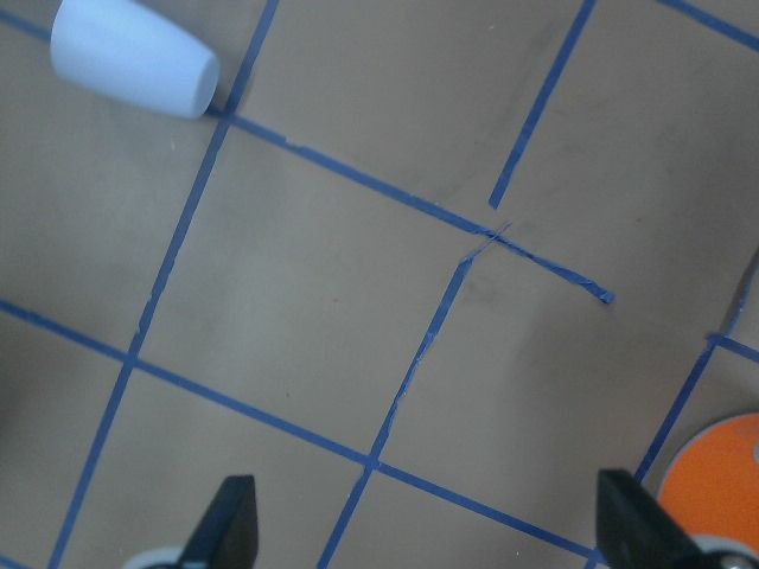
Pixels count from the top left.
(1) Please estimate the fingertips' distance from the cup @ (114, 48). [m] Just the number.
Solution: 0.396
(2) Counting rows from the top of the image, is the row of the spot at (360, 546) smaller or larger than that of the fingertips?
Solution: larger
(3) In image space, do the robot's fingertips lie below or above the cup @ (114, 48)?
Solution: below
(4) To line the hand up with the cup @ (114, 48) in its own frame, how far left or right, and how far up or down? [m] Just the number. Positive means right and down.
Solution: [-0.211, -0.207]
